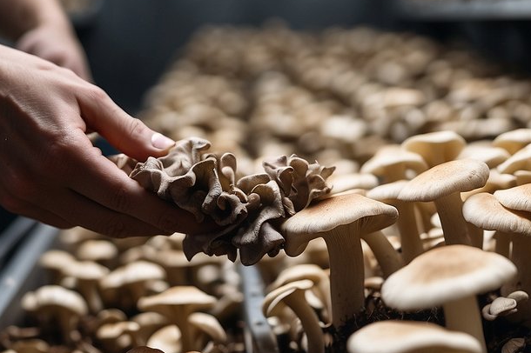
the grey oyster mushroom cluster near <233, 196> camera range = 50.8 cm
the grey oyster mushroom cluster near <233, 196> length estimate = 11.3 cm
